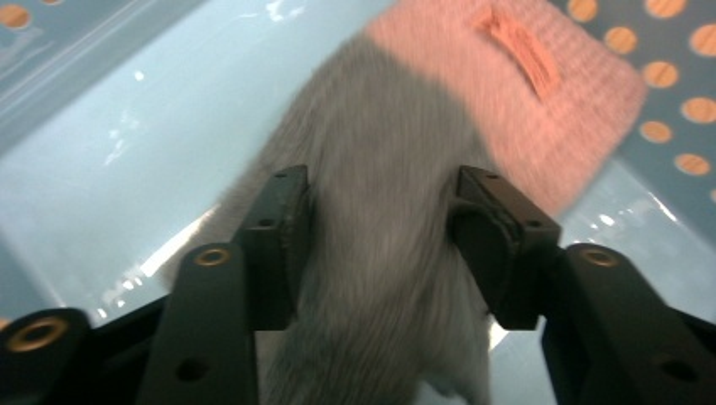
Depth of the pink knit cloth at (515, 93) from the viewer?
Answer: Close to 14.5 cm.
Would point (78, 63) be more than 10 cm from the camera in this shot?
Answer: yep
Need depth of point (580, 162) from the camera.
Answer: The camera is 14.1 cm from point (580, 162).
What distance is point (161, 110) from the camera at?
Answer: I'd say 14.9 cm.
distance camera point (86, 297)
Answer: It's about 13.6 cm away.
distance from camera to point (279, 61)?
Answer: About 15.3 cm.
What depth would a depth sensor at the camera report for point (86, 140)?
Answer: Maybe 14.6 cm.
